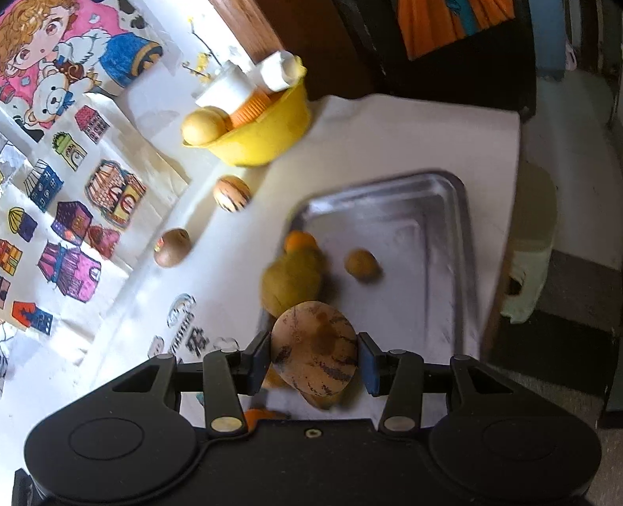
Operator: Locate any tray and estimate the distance from the camera (millimeters).
Robot: (441,249), 247 millimeters
Operator: From where the camera stands, is the spot at pixel (474,260) or the spot at pixel (63,302) closer?
Robot: spot at pixel (474,260)
Operator: I want to know how far the striped melon seen at (314,354) is from the camera. Report lengths in millimeters. Leave out the unit.
Robot: 121
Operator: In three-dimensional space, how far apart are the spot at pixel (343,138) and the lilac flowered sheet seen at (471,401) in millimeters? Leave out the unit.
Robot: lilac flowered sheet not visible
Operator: Is the distance from the camera to the spot at pixel (90,145) greater than the distance to the spot at pixel (141,255)? Write 1 for yes and 0 for no.
Robot: 0
